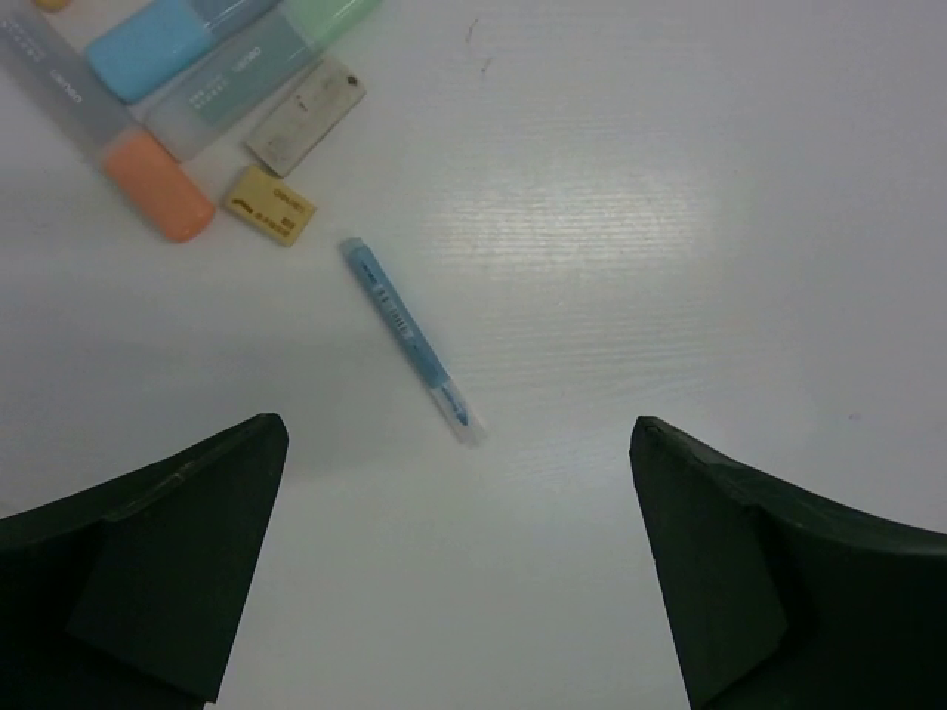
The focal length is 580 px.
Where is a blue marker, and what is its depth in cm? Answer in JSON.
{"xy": [360, 258], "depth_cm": 26.2}
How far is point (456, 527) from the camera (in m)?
0.310
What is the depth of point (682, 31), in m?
0.281
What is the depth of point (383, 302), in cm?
27.0
